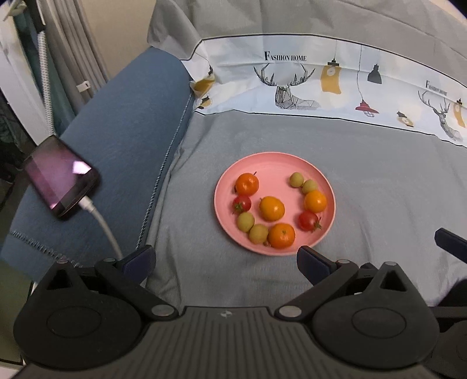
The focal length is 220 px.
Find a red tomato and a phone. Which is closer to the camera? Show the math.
Red tomato: at (308, 221), depth ≈ 31.6 cm
Phone: at (60, 175), depth ≈ 21.5 cm
Depths: 21.5 < 31.6
Closer to the camera: phone
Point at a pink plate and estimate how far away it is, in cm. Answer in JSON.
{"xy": [273, 167], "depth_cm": 39.6}
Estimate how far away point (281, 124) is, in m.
0.49
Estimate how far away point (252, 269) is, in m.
0.30
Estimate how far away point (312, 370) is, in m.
0.04
